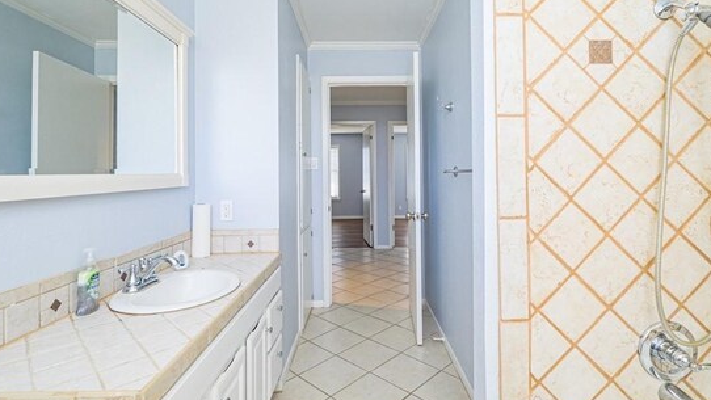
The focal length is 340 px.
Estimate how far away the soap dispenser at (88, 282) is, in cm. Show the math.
Opposite edges: (88, 248), (87, 315)
Real size ≈ 20.9 cm
Size in the image = √((88 − 87)² + (315 − 248)²) = 67 px
Depth = focal length × real size ÷ size in the image = 340 × 20.9 ÷ 67 = 106.1 cm
